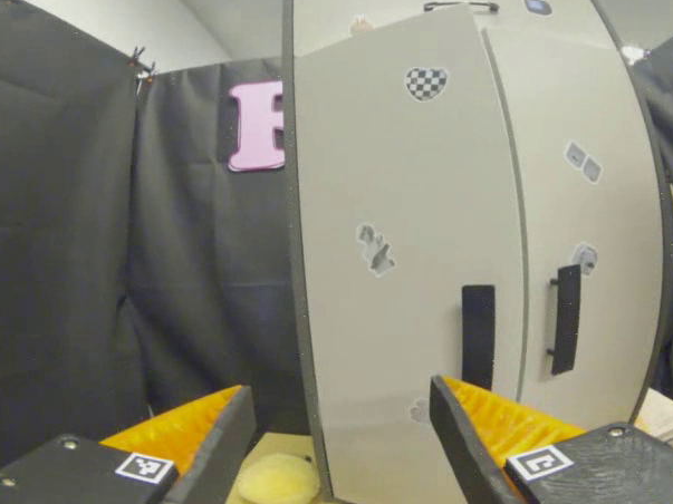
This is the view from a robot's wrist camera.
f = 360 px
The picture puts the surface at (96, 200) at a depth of 803 millimeters.
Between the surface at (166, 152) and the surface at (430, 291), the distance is 924 millimeters.
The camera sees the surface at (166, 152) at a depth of 955 millimeters.
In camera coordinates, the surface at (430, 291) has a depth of 388 millimeters.
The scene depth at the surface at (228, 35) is 2109 millimeters.
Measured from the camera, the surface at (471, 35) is 345 millimeters away.
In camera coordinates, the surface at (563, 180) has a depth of 361 millimeters.
